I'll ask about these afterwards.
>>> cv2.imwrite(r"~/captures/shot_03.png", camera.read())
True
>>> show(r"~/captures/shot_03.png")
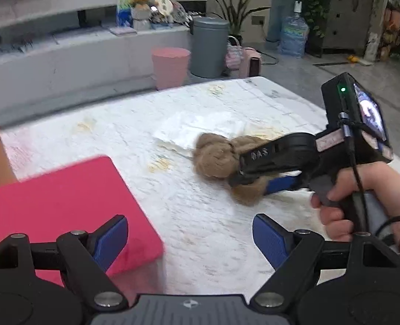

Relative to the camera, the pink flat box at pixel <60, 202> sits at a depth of 18 cm.
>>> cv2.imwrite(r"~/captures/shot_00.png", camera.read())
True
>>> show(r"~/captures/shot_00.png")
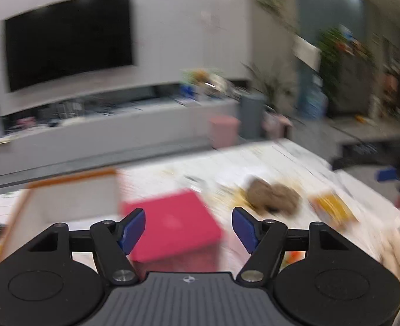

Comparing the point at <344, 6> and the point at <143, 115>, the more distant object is the point at <344, 6>.
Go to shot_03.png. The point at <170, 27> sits 172 cm from the camera.
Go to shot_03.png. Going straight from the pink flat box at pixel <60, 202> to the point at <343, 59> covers 338 cm.
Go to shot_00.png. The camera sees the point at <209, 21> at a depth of 176 cm.
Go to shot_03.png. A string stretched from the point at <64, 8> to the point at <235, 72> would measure 127 cm.
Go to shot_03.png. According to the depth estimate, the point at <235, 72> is 188 cm from the camera.
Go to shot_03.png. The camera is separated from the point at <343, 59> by 276 cm.
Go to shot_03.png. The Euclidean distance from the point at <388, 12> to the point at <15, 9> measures 528 cm.
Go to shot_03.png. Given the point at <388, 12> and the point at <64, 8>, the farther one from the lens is the point at <388, 12>.
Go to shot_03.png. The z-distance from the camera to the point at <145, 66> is 172 cm.
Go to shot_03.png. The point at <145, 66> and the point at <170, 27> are 34 cm apart.
